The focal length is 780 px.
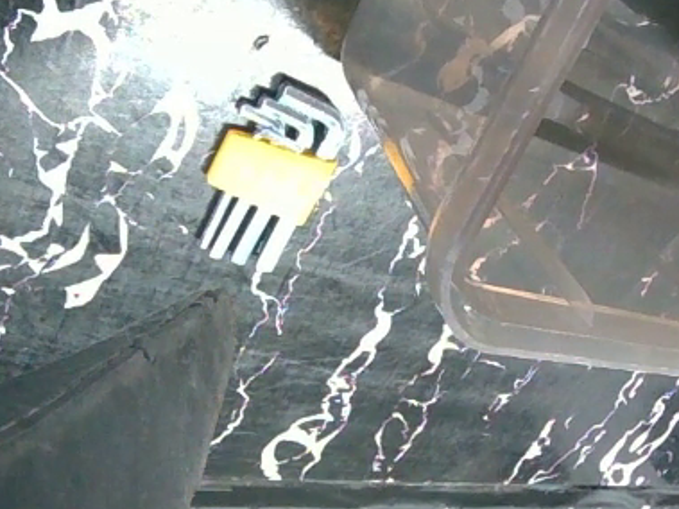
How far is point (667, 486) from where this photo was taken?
0.466 m

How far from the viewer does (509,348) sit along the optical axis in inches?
6.08

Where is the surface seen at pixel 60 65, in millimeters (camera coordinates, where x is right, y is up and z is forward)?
(-68, 47, 204)

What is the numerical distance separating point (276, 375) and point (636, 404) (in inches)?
8.27

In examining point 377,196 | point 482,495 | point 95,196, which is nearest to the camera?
point 95,196

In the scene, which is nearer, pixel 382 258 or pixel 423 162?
pixel 423 162

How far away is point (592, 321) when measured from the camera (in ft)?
0.559

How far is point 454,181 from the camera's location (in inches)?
5.64

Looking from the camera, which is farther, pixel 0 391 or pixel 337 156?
pixel 337 156

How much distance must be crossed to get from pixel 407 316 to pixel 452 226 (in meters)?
0.159

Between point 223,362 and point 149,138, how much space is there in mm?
91

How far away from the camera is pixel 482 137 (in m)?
0.135

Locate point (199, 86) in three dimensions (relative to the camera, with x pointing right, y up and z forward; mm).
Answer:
(-37, 46, 218)

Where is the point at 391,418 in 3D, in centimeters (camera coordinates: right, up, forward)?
(2.3, -6.8, 32.9)

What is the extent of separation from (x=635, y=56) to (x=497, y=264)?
0.144 m

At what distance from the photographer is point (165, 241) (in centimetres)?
24.3

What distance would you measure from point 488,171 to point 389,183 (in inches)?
4.89

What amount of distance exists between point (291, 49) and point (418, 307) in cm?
11.8

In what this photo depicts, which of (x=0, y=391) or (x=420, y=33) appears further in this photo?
(x=420, y=33)

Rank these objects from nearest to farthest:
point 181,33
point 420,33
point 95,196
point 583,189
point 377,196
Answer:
point 420,33
point 181,33
point 95,196
point 377,196
point 583,189

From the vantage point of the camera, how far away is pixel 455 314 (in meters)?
0.148

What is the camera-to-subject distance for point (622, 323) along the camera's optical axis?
178 millimetres

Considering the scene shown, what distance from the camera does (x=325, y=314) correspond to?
283 millimetres
